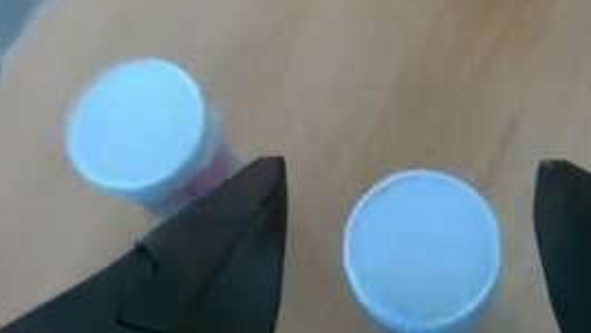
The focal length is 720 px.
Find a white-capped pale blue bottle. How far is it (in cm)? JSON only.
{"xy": [420, 261], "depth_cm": 11.7}
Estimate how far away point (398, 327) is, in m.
0.117
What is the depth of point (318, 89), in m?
0.198
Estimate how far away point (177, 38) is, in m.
0.210
